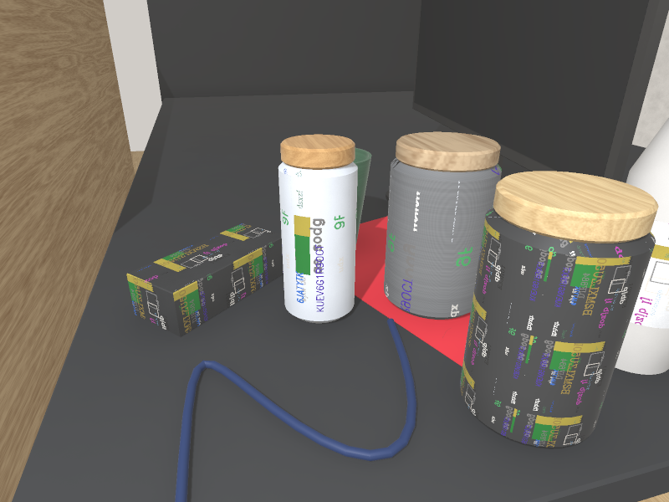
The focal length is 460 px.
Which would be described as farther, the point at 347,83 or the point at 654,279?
the point at 347,83

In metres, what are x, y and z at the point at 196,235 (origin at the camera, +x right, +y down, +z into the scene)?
(-0.168, -0.019, 0.562)

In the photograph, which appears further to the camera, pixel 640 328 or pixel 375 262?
pixel 375 262

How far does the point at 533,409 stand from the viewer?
259mm

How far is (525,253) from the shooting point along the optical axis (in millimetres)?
230

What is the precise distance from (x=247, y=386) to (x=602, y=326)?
217 millimetres

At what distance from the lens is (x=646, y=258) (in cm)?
22.5

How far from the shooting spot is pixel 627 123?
31.5 cm

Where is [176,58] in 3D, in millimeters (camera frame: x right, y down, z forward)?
(-586, -710, 1711)

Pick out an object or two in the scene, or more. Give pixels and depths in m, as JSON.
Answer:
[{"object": "jar", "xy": [437, 220], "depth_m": 0.354}, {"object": "box", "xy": [206, 278], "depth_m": 0.382}]

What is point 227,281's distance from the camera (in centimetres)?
40.4

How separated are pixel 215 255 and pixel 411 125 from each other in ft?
3.151

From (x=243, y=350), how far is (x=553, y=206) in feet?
0.799

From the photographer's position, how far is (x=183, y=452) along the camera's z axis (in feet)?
0.865

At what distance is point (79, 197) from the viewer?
1012mm

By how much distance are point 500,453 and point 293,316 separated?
0.196 meters

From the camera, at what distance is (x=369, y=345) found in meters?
0.365

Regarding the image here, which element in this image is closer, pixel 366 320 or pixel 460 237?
pixel 460 237
